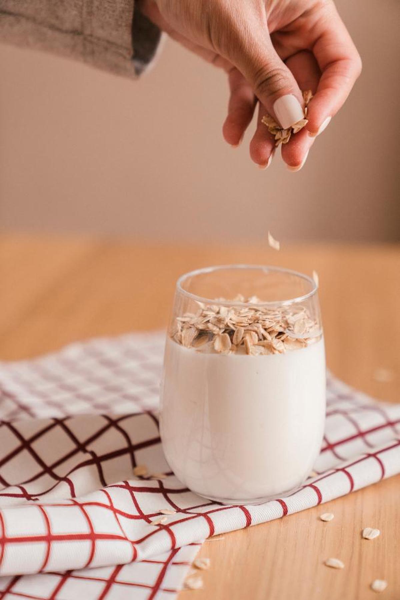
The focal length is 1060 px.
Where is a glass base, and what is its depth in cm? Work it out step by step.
Location: (247, 500)
Edges: (192, 491), (298, 487)
Size in the image = √((298 - 192)² + (491 - 487)²) = 106 px
True size ≈ 5.0 cm
Depth = focal length · true size / size in the image = 1060 · 5.0 / 106 = 50.0 cm
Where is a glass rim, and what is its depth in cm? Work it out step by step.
Location: (246, 304)
Edges: (176, 284), (318, 286)
Size in the image = √((318 - 176)² + (286 - 284)²) = 142 px
True size ≈ 6.7 cm
Depth = focal length · true size / size in the image = 1060 · 6.7 / 142 = 50.0 cm
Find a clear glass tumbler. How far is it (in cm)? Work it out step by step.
Location: (243, 382)
Edges: (237, 502), (248, 266)
Size in the image = √((248 - 237)² + (502 - 266)²) = 236 px
True size ≈ 10.8 cm
Depth = focal length · true size / size in the image = 1060 · 10.8 / 236 = 48.5 cm
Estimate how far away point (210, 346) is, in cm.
47.7
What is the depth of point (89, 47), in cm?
63.0
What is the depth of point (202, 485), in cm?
49.5
